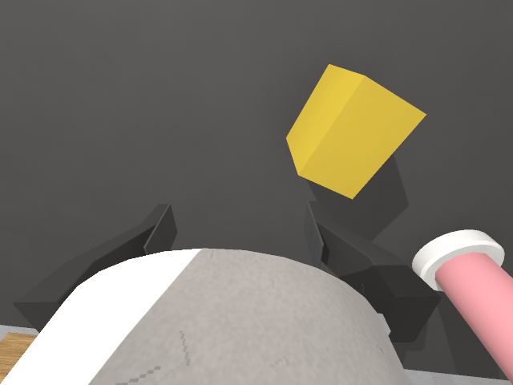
The horizontal offset in the image from the tool tip to the block is sixty-one millimetres right.
In this image, the point at column 25, row 283 sits on the gripper's left.
The point at column 495, row 34 is located two hundred seventeen millimetres from the end effector's fingertips.
Depth-wise, along the approach, the block lies in front of the fingers by thirty-three millimetres.
Measured at the fingertips, my distance to the point at column 132, row 225 is one hundred eighty-five millimetres.
Only counting the approach direction, the point at column 25, row 283 is forward of the fingertip plane by one hundred five millimetres.
